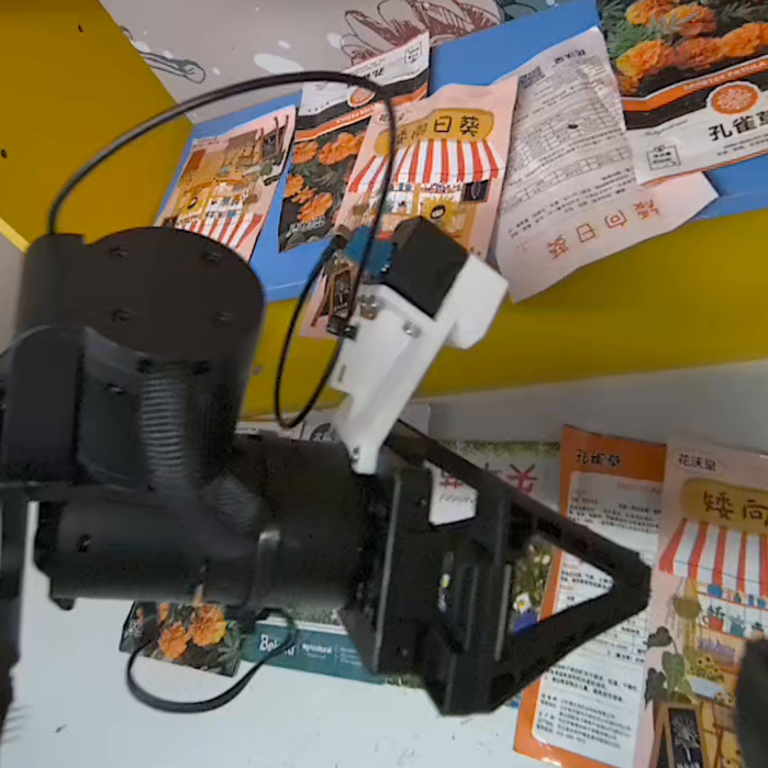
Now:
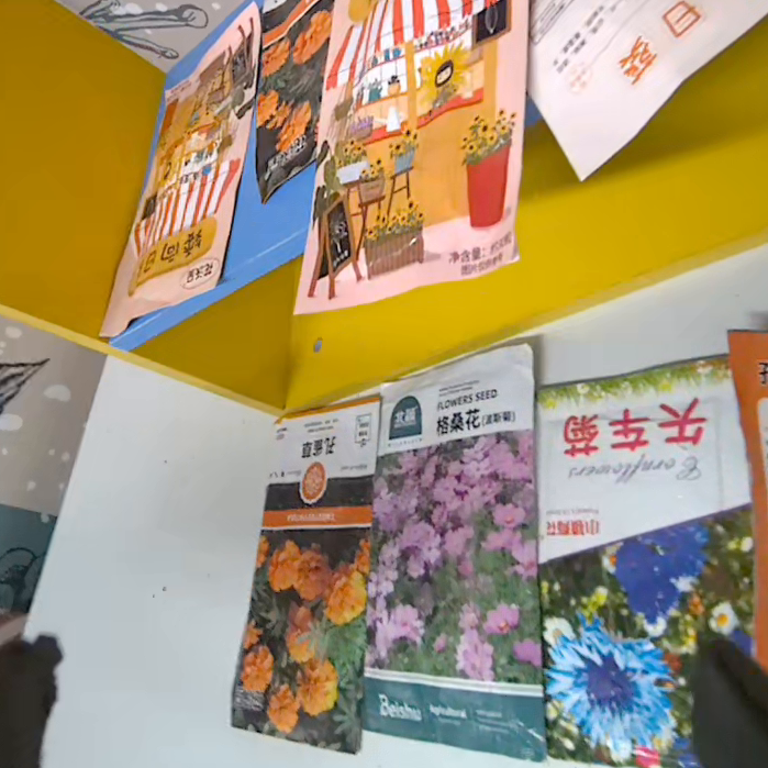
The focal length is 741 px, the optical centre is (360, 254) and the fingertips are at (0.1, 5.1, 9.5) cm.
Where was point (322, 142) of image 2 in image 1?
[339, 225]
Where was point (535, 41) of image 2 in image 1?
[500, 214]
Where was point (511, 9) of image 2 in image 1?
[489, 189]
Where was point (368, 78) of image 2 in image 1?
[385, 196]
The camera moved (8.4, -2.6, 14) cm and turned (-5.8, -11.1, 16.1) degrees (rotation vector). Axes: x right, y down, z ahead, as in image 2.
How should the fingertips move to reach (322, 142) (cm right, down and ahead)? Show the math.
Match in image 1: (339, 225)
Lens distortion: small
Corrected for the turn = (339, 225) rotated by (5.8, 11.1, -16.1) degrees = (464, 136)
Parallax in x = 464 - 322 = 142 px
Pixels from centre = 464 - 360 = 104 px
Depth = (focal length * move right - pixels from centre * move ahead) / parallax = (741 * 8.4 - 104 * 14) / 142 = (6224.4 - 1456) / 142 = 4768.4 / 142 = 33.6 cm
Right of the camera: about -1.7 cm
Down from the camera: about -4.7 cm
Offset = (right, down, depth) - fingertips = (-1.7, -4.7, 33.6) - (0.1, 5.1, 9.5) = (-1.8, -9.8, 24.1) cm
Would closing now pinch that exact spot? no
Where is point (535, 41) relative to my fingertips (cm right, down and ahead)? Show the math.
Match in image 1: (500, 214)
Lens distortion: small
Corrected for the turn = (500, 214) rotated by (5.8, 11.1, -16.1) degrees = (628, 73)
Parallax in x = 628 - 535 = 93 px
Pixels from centre = 628 - 360 = 268 px
Depth = (focal length * move right - pixels from centre * move ahead) / parallax = (741 * 8.4 - 268 * 14) / 93 = (6224.4 - 3752) / 93 = 2472.4 / 93 = 26.6 cm
Right of the camera: about 6.3 cm
Down from the camera: about -7.1 cm
Offset = (right, down, depth) - fingertips = (6.3, -7.1, 26.6) - (0.1, 5.1, 9.5) = (6.2, -12.2, 17.1) cm
Would closing now pinch that exact spot? no
